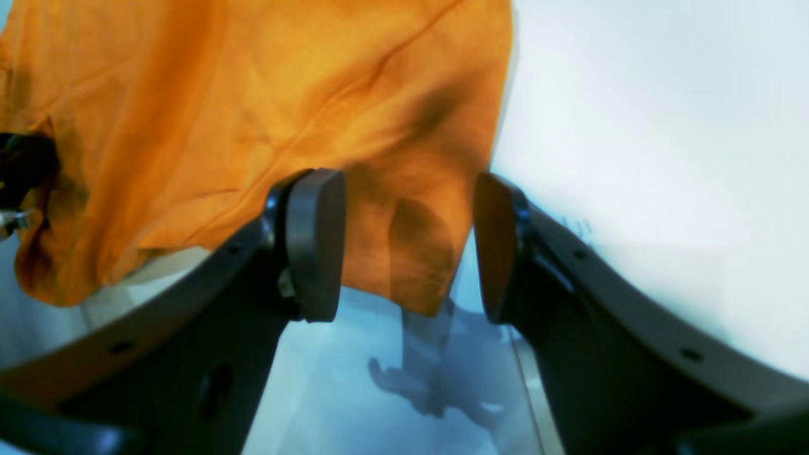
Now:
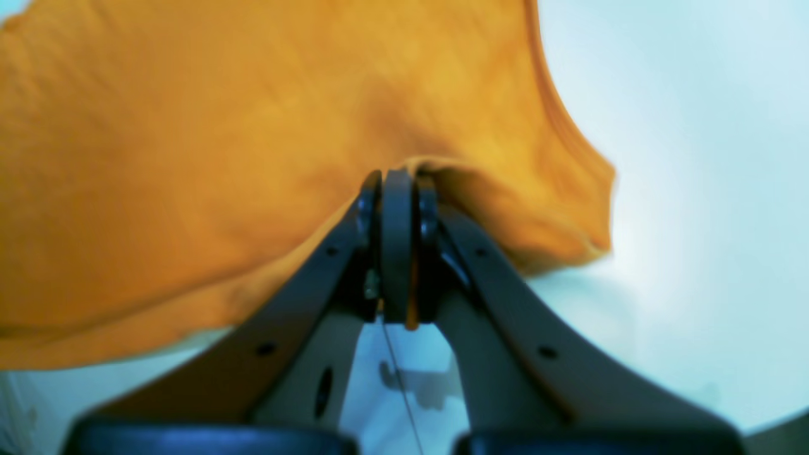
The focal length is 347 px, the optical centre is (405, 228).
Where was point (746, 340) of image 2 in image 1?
out of view
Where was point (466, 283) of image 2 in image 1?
on the gripper
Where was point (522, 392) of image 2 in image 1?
on the gripper
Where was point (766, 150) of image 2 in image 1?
out of view
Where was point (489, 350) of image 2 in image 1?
on the gripper
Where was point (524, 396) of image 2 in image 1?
on the gripper
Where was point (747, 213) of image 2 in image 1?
out of view
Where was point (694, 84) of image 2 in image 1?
out of view
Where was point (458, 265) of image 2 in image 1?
on the gripper
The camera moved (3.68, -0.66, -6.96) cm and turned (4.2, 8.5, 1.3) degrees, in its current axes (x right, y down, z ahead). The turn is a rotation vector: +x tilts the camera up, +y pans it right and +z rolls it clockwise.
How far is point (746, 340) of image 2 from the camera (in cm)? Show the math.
Same point in image 1: out of view, so can't triangulate
Depth by eye ≈ 16.0 cm
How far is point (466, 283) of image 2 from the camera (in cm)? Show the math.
Same point in image 1: it moves with the camera, so can't triangulate
Depth by eye ≈ 7.6 cm
